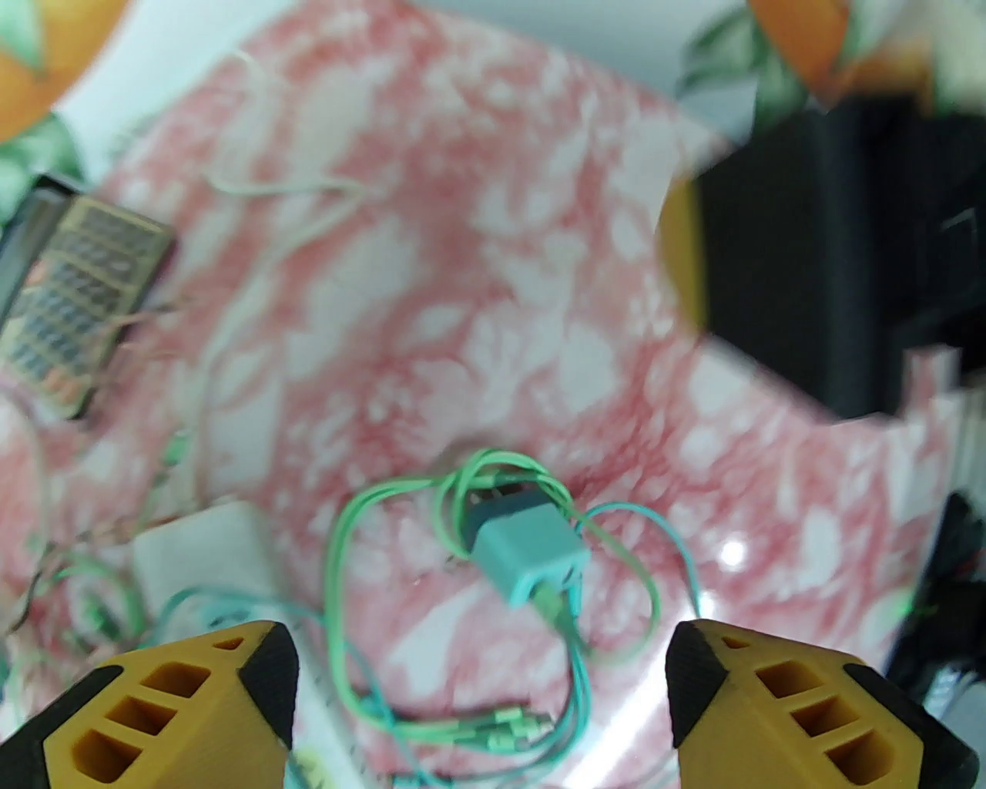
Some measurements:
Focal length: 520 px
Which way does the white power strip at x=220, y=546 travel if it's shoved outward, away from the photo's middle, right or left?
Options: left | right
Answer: left
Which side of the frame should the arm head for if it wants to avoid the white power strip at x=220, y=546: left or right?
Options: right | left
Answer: right
